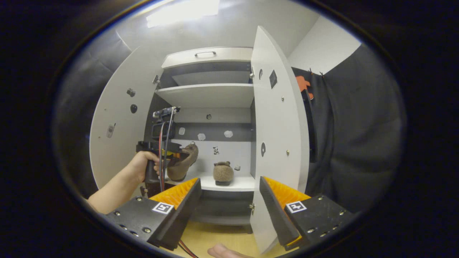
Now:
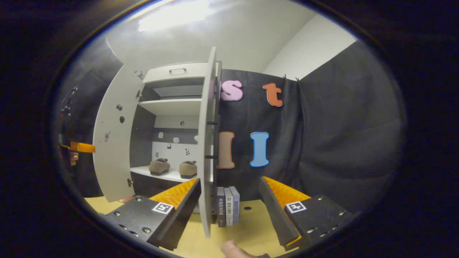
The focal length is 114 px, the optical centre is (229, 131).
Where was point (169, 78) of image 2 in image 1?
[195, 61]
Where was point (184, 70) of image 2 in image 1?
[213, 53]
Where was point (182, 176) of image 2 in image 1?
[218, 183]
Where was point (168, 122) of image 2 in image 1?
[192, 115]
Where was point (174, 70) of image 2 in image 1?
[201, 54]
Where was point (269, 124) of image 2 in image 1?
hidden
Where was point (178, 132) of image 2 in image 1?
[204, 127]
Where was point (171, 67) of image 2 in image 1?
[197, 51]
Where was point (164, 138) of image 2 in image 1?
[187, 135]
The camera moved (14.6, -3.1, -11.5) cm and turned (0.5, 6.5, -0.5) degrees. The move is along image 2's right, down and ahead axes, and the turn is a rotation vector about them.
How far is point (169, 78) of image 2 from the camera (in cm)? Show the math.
Match in image 1: (195, 61)
Lens distortion: too large to triangulate
Depth ≈ 55.9 cm
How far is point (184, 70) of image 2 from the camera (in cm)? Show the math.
Match in image 1: (213, 53)
Lens distortion: too large to triangulate
Depth ≈ 57.4 cm
